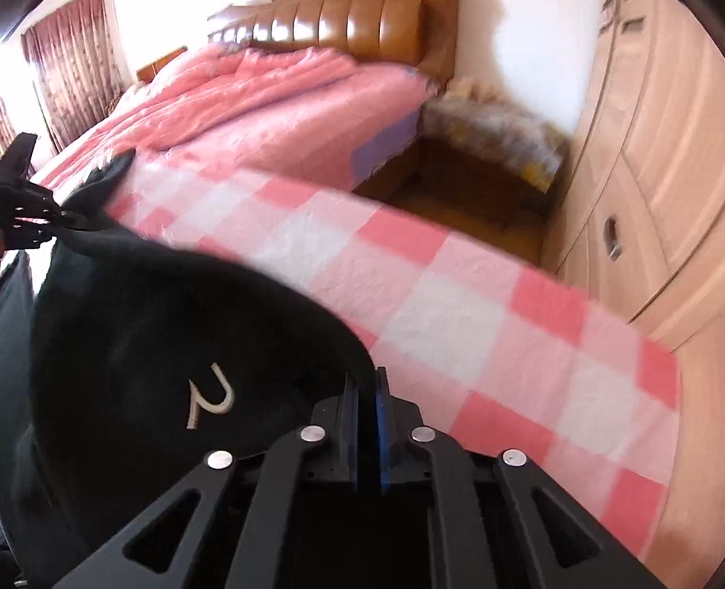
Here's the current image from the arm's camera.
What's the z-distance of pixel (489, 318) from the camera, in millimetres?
roughly 165 mm
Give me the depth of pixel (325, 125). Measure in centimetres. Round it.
roughly 67 cm
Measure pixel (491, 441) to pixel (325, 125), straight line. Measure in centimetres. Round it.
roughly 77 cm
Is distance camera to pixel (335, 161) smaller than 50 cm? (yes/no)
no
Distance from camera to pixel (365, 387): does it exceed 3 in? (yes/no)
yes
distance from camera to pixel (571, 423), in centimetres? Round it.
roughly 12 cm
